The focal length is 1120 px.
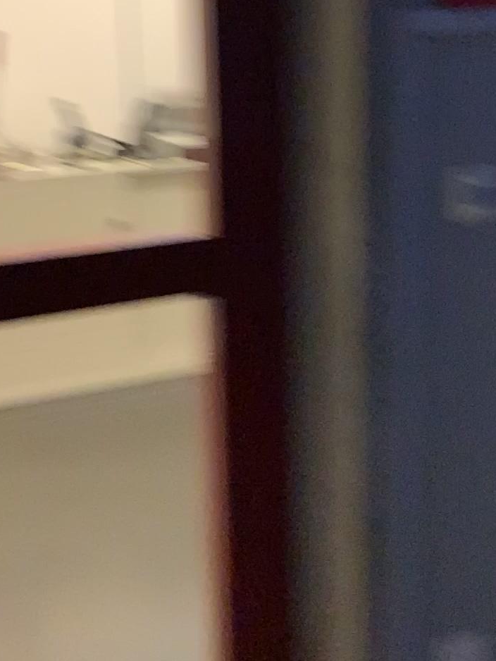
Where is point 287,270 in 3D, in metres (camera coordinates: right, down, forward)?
(0.06, -0.09, 1.64)

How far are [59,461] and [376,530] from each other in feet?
5.66

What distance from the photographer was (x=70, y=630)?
2.58 metres

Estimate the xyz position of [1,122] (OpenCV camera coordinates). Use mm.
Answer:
(-895, -753, 4078)

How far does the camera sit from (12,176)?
388 centimetres

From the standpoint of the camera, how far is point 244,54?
5.13 ft

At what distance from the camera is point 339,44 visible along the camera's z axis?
1.49 metres

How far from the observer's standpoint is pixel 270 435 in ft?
5.80

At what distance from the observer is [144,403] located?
12.2 feet

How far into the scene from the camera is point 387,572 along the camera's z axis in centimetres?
185

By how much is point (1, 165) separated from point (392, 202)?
2.53 m

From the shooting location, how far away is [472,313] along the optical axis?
1.78 meters

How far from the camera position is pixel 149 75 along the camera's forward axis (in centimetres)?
426

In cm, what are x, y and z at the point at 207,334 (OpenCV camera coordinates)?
(-6, 1, 170)
